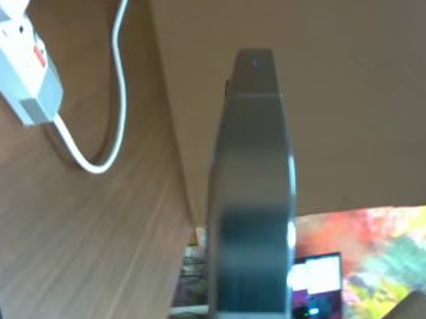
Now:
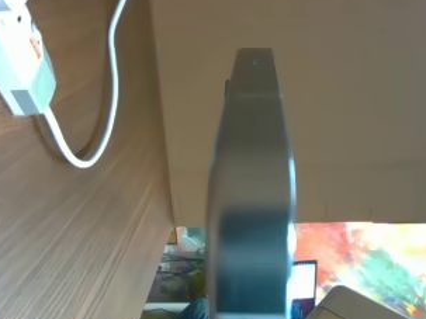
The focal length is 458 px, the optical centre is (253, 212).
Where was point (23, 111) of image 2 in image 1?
[32, 121]
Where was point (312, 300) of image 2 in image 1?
[338, 292]
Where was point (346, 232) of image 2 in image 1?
[368, 221]
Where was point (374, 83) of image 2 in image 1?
[382, 65]
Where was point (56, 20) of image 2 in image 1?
[60, 29]
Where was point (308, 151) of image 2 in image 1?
[319, 141]
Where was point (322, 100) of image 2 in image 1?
[331, 88]
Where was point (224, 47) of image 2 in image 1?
[228, 43]
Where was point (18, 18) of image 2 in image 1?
[20, 28]
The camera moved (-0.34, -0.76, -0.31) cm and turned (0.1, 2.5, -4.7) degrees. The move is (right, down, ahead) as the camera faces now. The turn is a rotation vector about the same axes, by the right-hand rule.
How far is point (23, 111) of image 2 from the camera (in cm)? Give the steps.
Match in image 1: (32, 121)
Lens distortion: small
Corrected for the turn = (32, 121) rotated by (-0.1, -2.5, 4.7) degrees = (15, 101)
Disparity in y = 101 − 111 = -10 px
Pixels from centre = 101 − 212 = -111 px
Depth = (focal length × move down − pixels from centre × move ahead) / disparity = (458 × (-0.76) − (-111) × (-0.31)) / (-10) = (-348.08 − 34.41) / (-10) = -382.49 / (-10) = 38.2 cm
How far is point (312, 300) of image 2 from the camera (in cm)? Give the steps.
Match in image 1: (338, 292)
Lens distortion: small
Corrected for the turn = (338, 292) rotated by (-0.1, -2.5, 4.7) degrees = (311, 298)
Disparity in y = 298 − 300 = -2 px, too small to triangulate
Depth by eye ≈ 254.6 cm
